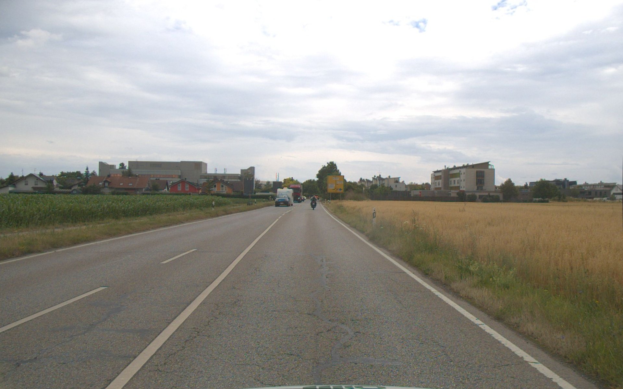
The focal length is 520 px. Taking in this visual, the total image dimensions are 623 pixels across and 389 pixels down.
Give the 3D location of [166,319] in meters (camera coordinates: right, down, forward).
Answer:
(-1.84, 1.50, 6.43)

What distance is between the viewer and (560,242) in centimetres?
938

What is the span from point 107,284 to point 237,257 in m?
4.17

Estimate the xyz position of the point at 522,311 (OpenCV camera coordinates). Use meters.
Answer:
(2.65, 1.47, 6.75)

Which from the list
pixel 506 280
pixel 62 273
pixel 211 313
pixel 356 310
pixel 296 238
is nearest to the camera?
pixel 211 313

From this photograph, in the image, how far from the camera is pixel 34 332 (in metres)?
5.78

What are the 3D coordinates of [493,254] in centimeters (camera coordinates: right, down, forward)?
(354, 122, 1050)

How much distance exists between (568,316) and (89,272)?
864cm

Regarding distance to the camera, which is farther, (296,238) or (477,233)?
(296,238)

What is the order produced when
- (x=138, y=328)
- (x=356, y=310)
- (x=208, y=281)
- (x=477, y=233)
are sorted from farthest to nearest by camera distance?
(x=477, y=233) → (x=208, y=281) → (x=356, y=310) → (x=138, y=328)

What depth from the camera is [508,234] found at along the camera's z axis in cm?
1211

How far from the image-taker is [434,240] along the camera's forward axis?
13.5m

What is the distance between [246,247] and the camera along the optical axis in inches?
593

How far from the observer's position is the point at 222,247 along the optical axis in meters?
15.1

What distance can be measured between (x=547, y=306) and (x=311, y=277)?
454cm

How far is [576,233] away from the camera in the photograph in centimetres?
1087

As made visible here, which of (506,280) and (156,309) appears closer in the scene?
(156,309)

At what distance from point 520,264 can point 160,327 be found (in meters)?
6.21

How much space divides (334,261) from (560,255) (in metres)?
5.27

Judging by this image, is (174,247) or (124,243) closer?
(174,247)

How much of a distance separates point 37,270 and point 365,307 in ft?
24.5

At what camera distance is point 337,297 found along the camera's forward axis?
26.4ft

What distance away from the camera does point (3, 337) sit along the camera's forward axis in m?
5.69
